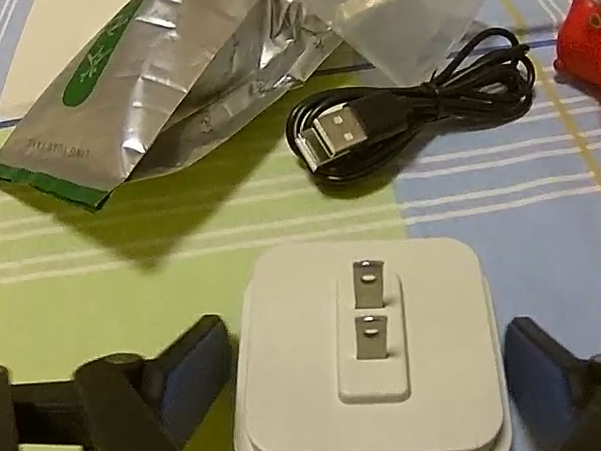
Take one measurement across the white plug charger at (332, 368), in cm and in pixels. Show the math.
Physical size ≈ 5.7 cm
Opposite edges: (237, 370), (503, 365)
Size in the image = √((503 - 237)² + (370 - 365)²) = 266 px
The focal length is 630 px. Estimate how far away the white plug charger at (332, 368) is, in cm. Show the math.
Depth = focal length · physical size / size in the image = 630 · 5.7 / 266 = 13.5 cm
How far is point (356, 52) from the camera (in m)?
0.236
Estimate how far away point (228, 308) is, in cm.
17.3
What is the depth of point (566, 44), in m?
0.222
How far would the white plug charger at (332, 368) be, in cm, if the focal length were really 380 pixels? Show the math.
Depth = focal length · physical size / size in the image = 380 · 5.7 / 266 = 8.1 cm
